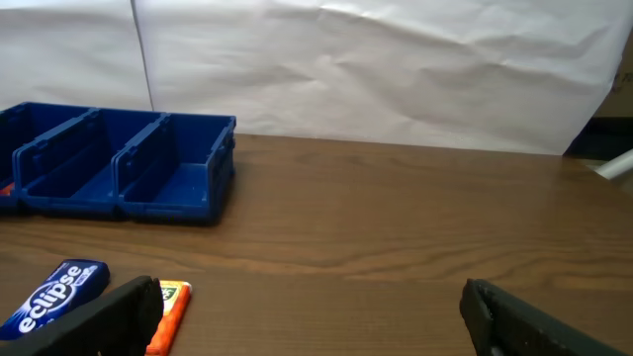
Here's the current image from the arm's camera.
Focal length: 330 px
- the blue rectangular mint pack seen at column 77, row 281 sideways distance from gripper: 7.9 inches left.
- Camera frame vertical offset sign from the tool axis for the blue rectangular mint pack seen at column 77, row 281: Down.
- the orange box seen at column 176, row 288 lateral position vs fingertips: 4.8 inches left.
